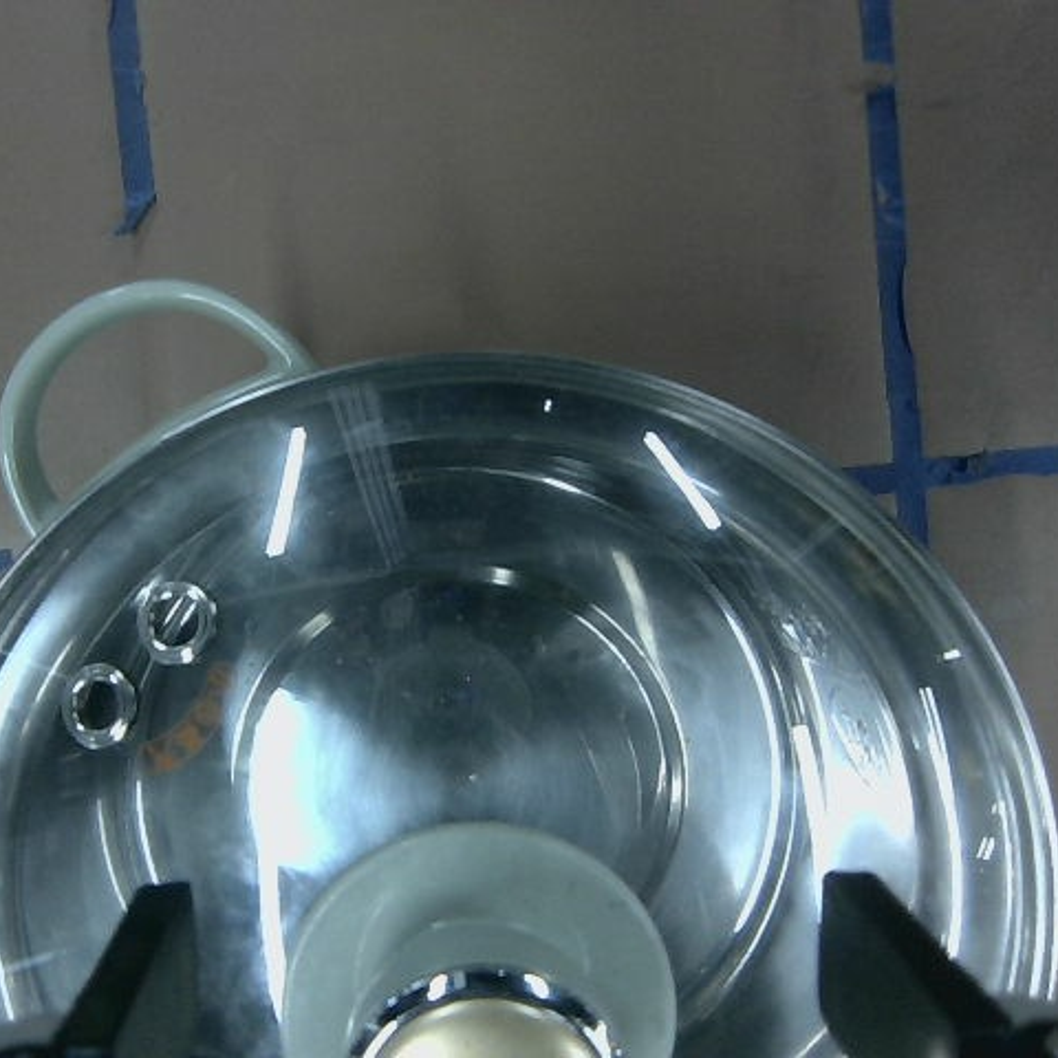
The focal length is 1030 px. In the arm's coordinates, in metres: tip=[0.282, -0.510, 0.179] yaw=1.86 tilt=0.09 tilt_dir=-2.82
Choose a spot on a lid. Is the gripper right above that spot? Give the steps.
Lid: pixel (402, 596)
Spot straight below the gripper: (491, 855)
Gap right in the picture: about -0.019 m
Gap up in the picture: about 0.036 m
Picture right, in the arm's axes = (cos(yaw), sin(yaw)) = (cos(1.86), sin(1.86)) = (-0.285, 0.958)
Picture up, in the arm's axes = (-sin(yaw), cos(yaw)) = (-0.958, -0.285)
Move = gap right * picture right + gap up * picture up = -0.019 * (-0.285, 0.958) + 0.036 * (-0.958, -0.285) = (-0.029, -0.028) m
New position = tip + move = (0.282, -0.510) + (-0.029, -0.028) = (0.253, -0.538) m
Length of the move = sqrt((-0.029)^2 + (-0.028)^2) = 0.040 m
Lined up (within 0.02 m)? 0.040 >= 0.02, so no
